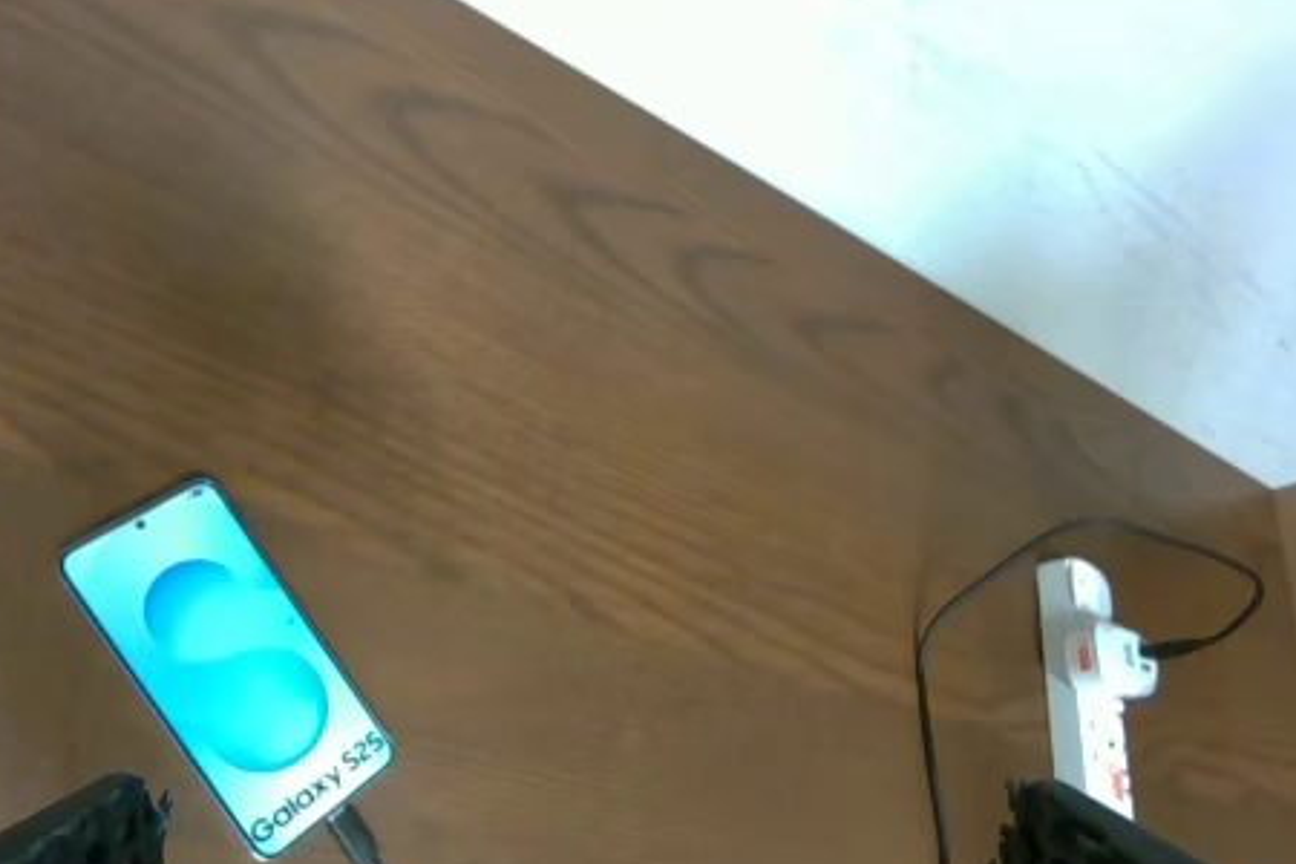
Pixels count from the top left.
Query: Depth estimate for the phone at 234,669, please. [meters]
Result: It's roughly 0.377 m from the lens.
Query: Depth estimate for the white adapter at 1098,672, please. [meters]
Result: It's roughly 0.639 m from the lens.
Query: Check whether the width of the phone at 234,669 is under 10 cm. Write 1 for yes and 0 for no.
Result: 1
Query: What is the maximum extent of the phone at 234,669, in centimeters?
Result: I'd say 14.6 cm.
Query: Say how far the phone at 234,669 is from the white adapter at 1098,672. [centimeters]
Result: The distance is about 56.4 cm.
